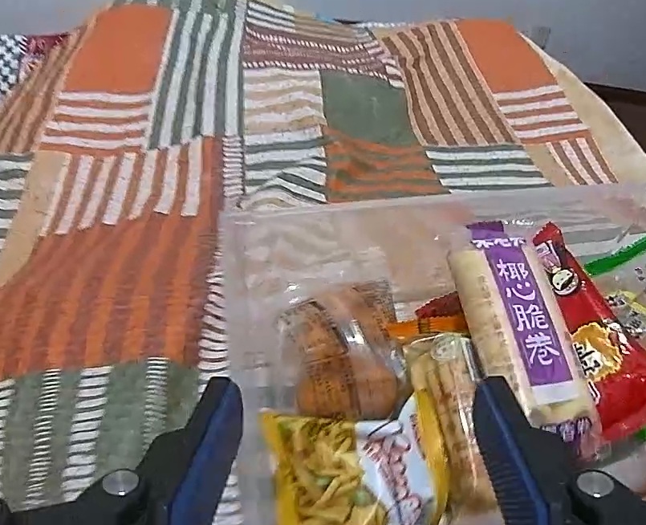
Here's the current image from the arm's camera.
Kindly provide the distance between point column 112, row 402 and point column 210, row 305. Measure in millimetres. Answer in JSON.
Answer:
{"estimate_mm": 81}
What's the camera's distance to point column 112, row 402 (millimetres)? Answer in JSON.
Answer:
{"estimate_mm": 218}
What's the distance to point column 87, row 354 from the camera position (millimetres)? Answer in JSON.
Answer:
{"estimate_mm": 240}
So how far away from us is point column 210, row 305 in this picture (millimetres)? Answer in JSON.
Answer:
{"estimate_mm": 274}
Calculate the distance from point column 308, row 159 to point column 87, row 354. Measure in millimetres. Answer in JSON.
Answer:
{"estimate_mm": 275}
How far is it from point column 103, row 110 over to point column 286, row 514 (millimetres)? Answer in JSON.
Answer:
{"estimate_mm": 473}
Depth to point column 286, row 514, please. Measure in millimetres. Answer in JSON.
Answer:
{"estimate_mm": 157}
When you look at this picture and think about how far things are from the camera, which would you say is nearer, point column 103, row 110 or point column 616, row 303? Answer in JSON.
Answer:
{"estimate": "point column 616, row 303"}
